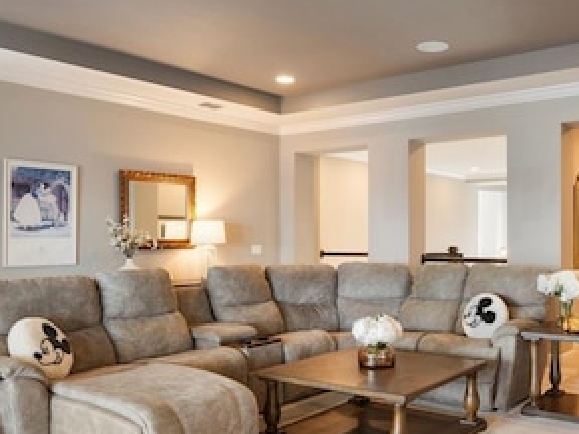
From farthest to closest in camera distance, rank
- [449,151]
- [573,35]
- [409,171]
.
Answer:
[449,151]
[409,171]
[573,35]

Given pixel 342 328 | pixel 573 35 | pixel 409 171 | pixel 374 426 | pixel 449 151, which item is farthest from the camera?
pixel 449 151

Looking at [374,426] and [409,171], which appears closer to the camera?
[374,426]

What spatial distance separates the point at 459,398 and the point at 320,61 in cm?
313

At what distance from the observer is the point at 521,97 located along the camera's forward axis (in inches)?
227

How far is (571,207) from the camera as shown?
5852mm

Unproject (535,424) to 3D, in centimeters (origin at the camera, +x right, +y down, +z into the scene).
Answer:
(159, 134, 381)

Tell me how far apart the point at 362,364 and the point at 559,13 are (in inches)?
108

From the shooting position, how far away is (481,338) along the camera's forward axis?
4509 millimetres

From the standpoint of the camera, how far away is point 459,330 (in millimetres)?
4897

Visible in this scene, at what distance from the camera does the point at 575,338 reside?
3889 millimetres

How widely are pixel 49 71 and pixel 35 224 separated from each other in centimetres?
124

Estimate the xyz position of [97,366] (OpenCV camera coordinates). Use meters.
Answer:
(-1.17, 0.95, 4.17)

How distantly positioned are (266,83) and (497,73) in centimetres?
231

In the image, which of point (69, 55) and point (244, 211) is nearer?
point (69, 55)

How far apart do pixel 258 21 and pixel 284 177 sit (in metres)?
3.10

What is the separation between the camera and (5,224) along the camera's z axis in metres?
5.57

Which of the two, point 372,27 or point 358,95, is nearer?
point 372,27

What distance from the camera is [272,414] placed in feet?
12.6

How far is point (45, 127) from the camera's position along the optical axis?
19.1 ft

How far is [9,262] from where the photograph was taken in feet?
18.3

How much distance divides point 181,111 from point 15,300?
3186 millimetres

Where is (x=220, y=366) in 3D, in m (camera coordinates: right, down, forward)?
(-0.44, 1.01, 4.30)
